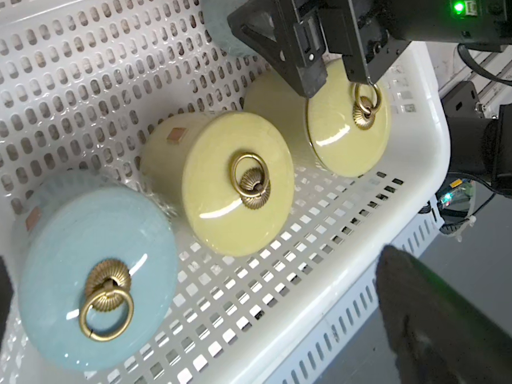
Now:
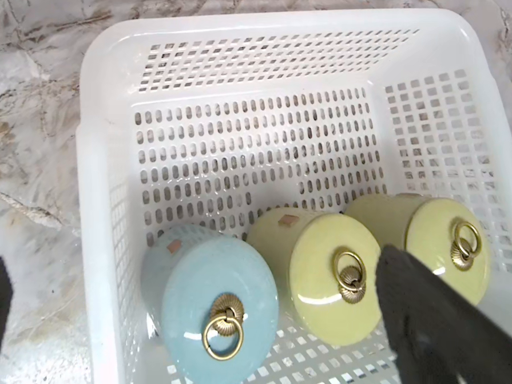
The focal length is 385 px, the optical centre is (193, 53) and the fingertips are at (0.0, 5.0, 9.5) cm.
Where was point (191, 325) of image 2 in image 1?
[63, 315]
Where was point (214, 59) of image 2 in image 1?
out of view
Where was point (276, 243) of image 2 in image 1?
[166, 164]
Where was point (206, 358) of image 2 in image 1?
[87, 343]
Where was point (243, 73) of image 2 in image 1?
out of view
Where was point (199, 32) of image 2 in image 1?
out of view
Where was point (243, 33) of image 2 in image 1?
out of view
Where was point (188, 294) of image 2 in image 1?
[51, 280]
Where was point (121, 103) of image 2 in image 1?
out of view
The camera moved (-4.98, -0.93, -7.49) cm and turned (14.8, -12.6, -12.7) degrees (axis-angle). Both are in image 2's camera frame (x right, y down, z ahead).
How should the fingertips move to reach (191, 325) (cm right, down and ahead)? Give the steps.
Same point in image 1: (63, 315)
Lens distortion: small
Corrected for the turn = (63, 315) rotated by (-14.8, 12.6, 12.7) degrees = (60, 431)
Disparity in x = 60 - 191 = -131 px
Pixels from centre = 60 - 193 = -133 px
Depth = (focal length × move right - pixels from centre × move ahead) / disparity = (385 × (-4.98) - (-133) × (-7.49)) / (-131) = (-1917.3 - 996.17) / (-131) = -2913.47 / (-131) = 22.2 cm
Right of the camera ≈ -0.1 cm
Down from the camera ≈ 14.6 cm
Offset = (right, down, depth) - fingertips = (-0.1, 14.6, 22.2) - (0.0, 5.0, 9.5) = (-0.1, 9.6, 12.7) cm
Is that point where the fingertips would close? no
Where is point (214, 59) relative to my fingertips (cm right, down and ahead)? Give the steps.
Same point in image 1: out of view, so can't triangulate
Depth ≈ 31.0 cm
Right of the camera = (x - centre x) × depth / focal length = (214 - 193) × 31.0 / 385 = 1.7 cm
Down from the camera = (y - centre y) × depth / focal length = (59 - 53) × 31.0 / 385 = 0.5 cm
Offset = (right, down, depth) - fingertips = (1.7, 0.5, 31.0) - (0.0, 5.0, 9.5) = (1.7, -4.5, 21.5) cm
Is that point where the fingertips would close? no
